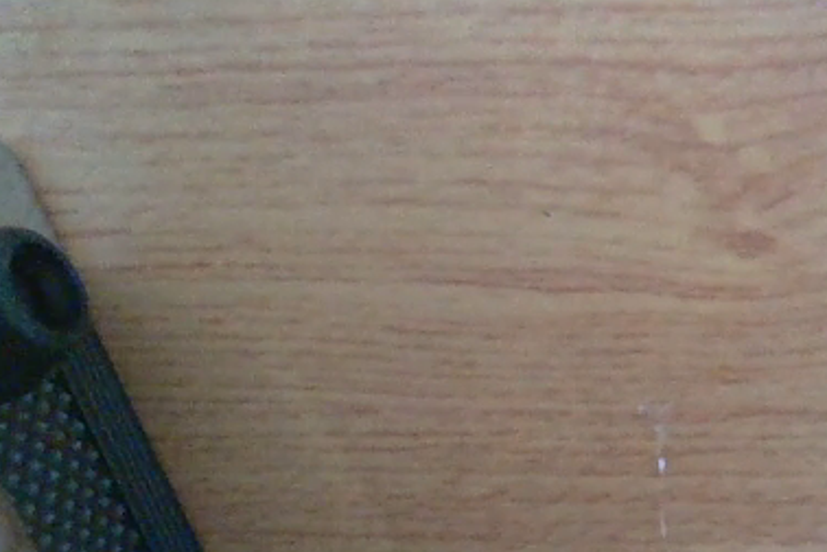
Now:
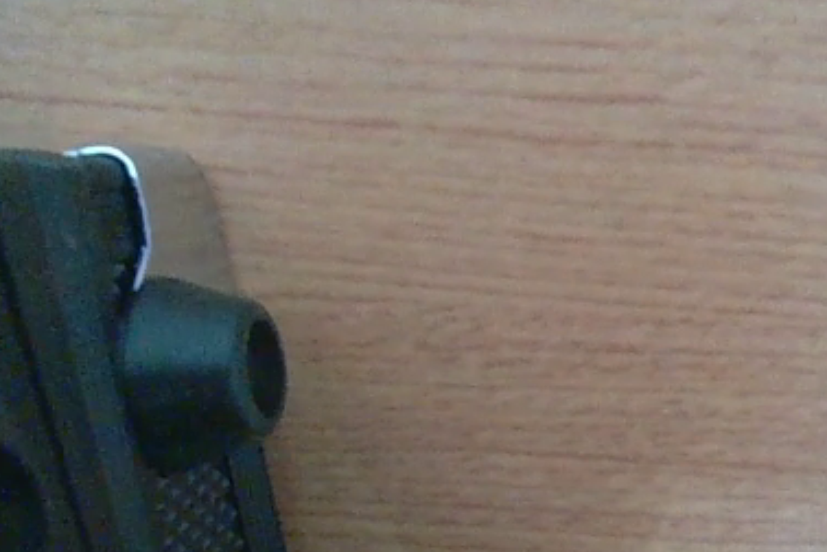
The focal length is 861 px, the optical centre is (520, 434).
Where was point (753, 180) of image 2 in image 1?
[215, 291]
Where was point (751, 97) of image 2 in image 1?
[196, 223]
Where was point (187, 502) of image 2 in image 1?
on the gripper
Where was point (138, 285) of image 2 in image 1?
on the gripper
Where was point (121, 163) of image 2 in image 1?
on the gripper
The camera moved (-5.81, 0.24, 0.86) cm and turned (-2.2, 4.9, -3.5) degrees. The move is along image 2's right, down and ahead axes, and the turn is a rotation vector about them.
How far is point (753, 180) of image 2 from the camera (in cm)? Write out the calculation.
Match in image 1: (215, 291)
Lens distortion: small
Corrected for the turn = (215, 291) rotated by (2.2, -4.9, 3.5) degrees = (137, 230)
Shift in x = 137 - 753 = -616 px
Pixels from centre = 137 - 520 = -383 px
Depth = (focal length × move right - pixels from centre × move ahead) / shift = (861 × (-5.81) - (-383) × 0.86) / (-616) = (-5002.41 - (-329.38)) / (-616) = -4673.03 / (-616) = 7.6 cm
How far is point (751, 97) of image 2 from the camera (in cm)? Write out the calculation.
Match in image 1: (196, 223)
Lens distortion: small
Corrected for the turn = (196, 223) rotated by (2.2, -4.9, 3.5) degrees = (120, 156)
Shift in x = 120 - 751 = -631 px
Pixels from centre = 120 - 520 = -400 px
Depth = (focal length × move right - pixels from centre × move ahead) / shift = (861 × (-5.81) - (-400) × 0.86) / (-631) = (-5002.41 - (-344)) / (-631) = -4658.41 / (-631) = 7.4 cm
